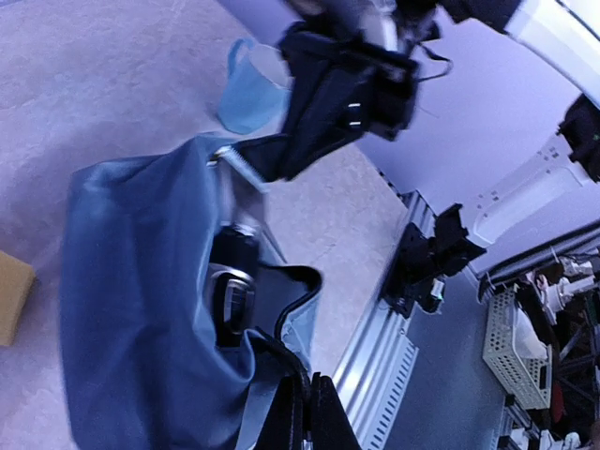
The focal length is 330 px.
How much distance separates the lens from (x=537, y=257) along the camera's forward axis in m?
0.613

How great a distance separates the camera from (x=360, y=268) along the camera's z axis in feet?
1.594

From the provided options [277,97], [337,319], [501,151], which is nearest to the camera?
[277,97]

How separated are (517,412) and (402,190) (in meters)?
0.629

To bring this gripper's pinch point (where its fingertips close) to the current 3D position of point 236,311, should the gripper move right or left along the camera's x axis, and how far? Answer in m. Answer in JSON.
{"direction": "left", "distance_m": 0.027}

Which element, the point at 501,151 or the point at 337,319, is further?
the point at 501,151

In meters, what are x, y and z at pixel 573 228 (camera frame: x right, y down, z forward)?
(0.599, 0.006, 0.557)

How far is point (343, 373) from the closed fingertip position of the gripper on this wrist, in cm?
32.6

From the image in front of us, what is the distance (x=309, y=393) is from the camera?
8.3 cm

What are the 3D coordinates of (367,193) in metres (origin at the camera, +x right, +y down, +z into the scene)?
(0.117, -0.057, 0.579)

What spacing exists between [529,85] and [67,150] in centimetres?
72.7

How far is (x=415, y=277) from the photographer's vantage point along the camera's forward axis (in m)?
0.527

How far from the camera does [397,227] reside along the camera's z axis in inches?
23.44

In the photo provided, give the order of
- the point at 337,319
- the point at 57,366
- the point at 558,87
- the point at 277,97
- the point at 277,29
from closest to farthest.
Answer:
the point at 57,366, the point at 277,97, the point at 337,319, the point at 558,87, the point at 277,29

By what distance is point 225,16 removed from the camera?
1.839ft

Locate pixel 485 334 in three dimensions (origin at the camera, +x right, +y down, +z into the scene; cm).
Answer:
(42.3, 24.9, 65.4)

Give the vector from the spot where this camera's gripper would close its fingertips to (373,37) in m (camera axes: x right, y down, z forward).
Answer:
(0.043, -0.166, 0.083)

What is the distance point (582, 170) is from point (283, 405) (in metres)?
0.412

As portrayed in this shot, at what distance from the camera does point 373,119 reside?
22.2cm

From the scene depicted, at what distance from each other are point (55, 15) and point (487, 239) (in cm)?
71.1

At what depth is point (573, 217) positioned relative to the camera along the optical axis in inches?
21.49

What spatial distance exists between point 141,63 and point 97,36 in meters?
0.086

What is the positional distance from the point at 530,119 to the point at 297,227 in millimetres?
503

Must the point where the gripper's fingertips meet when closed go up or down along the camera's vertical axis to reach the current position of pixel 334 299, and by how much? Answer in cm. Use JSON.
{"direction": "down", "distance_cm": 4.7}

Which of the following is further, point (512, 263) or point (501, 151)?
point (512, 263)

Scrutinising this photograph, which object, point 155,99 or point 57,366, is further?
point 155,99

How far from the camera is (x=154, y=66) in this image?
0.402 m
